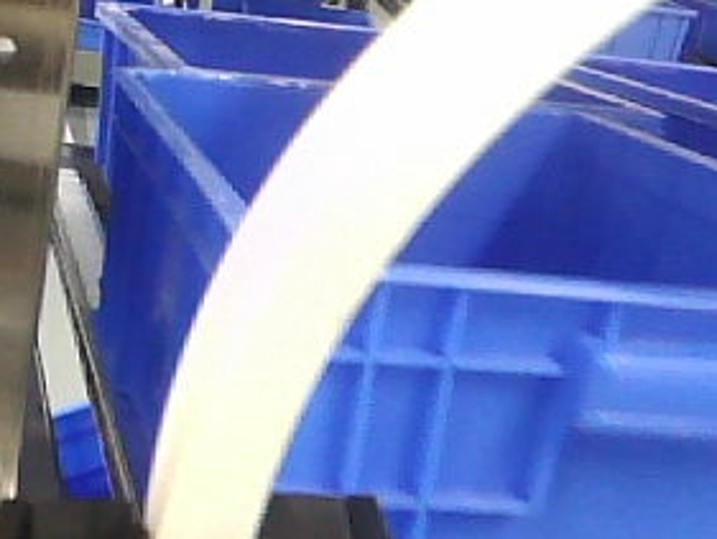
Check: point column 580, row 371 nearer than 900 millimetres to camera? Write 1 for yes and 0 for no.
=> 1
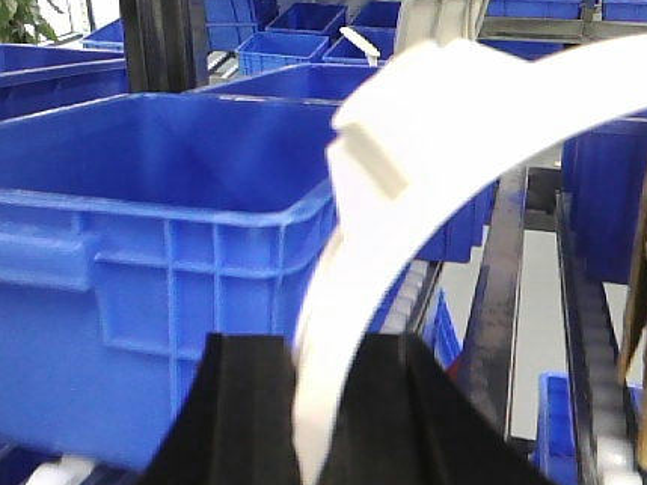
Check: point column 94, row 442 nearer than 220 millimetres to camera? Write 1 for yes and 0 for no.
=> 0
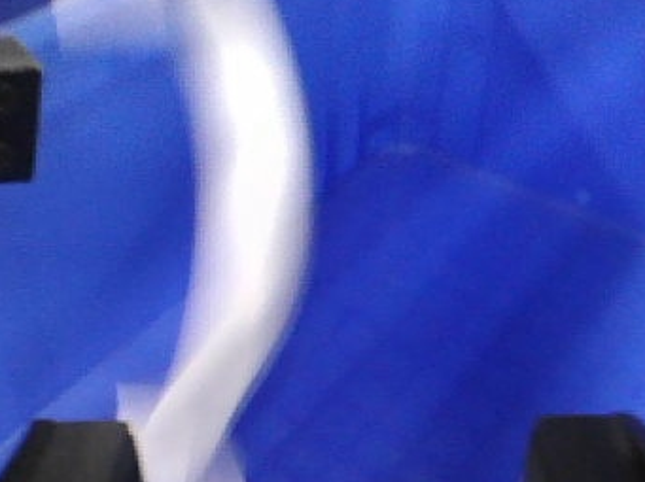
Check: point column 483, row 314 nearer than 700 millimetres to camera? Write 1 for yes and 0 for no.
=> 1
